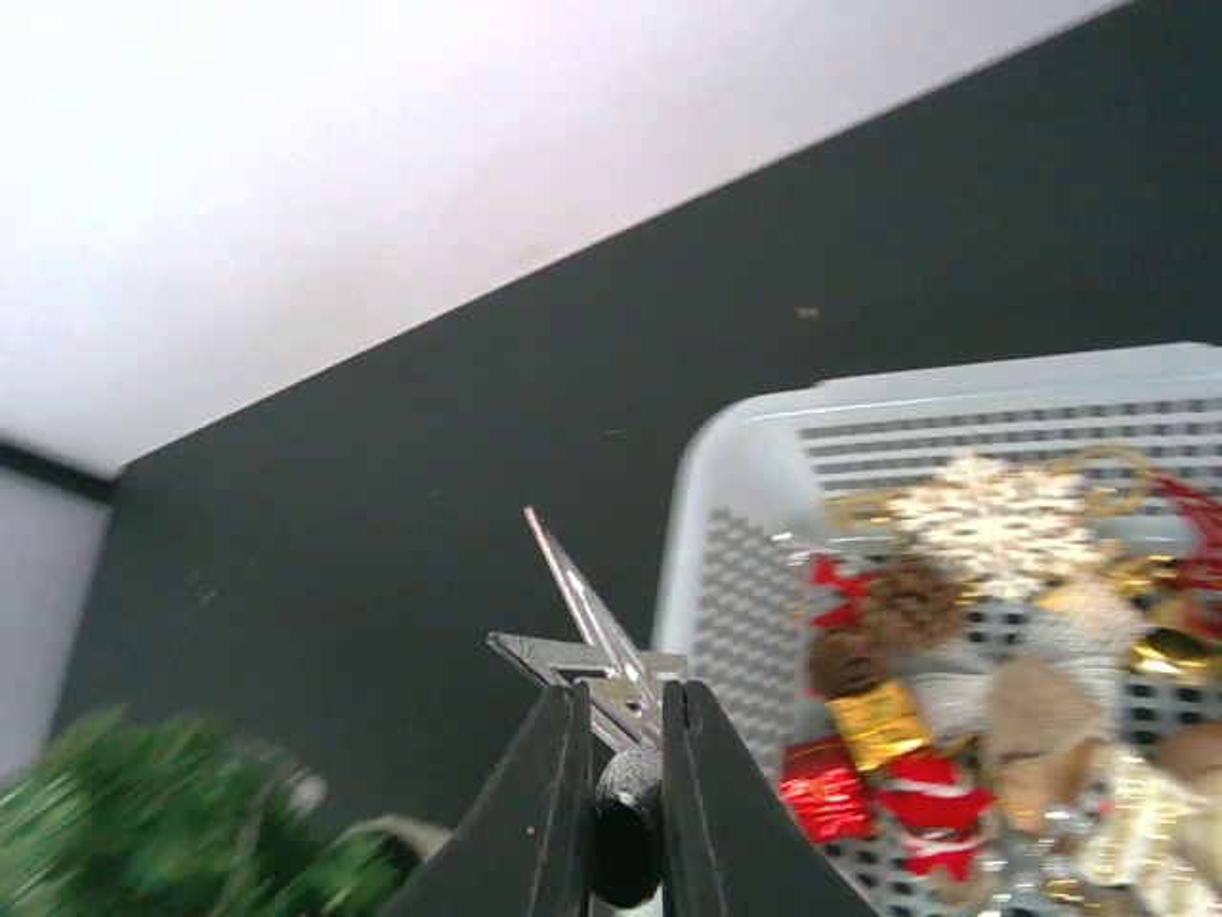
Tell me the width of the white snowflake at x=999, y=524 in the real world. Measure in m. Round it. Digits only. 0.07
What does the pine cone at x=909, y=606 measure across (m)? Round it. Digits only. 0.04
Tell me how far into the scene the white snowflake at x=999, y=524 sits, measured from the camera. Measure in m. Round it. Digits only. 0.34
